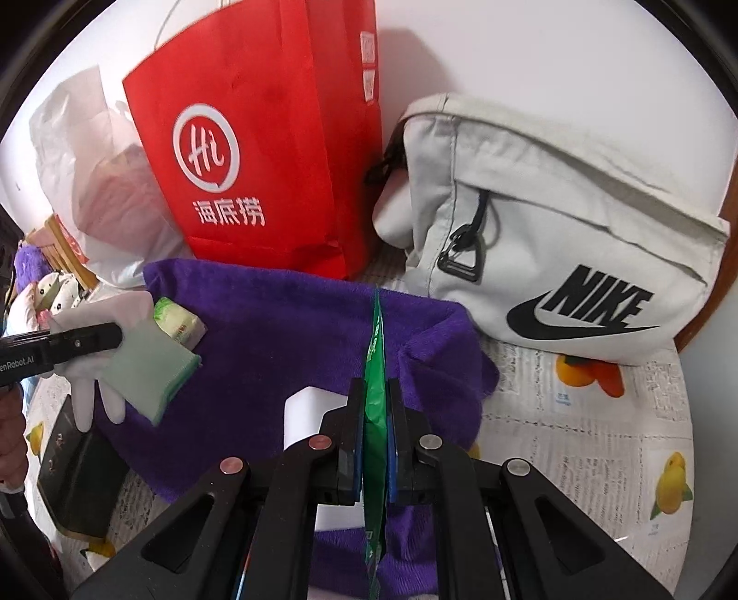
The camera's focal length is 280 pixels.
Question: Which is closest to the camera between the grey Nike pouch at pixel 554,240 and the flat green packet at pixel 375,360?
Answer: The flat green packet

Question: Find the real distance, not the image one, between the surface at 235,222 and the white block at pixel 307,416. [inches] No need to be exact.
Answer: About 8in

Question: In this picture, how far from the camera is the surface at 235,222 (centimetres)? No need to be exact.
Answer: About 23cm

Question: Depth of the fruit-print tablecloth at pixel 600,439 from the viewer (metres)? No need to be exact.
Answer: About 0.16m

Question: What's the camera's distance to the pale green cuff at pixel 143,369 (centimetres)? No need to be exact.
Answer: About 16cm

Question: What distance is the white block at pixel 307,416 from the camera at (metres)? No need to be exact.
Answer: About 0.14m

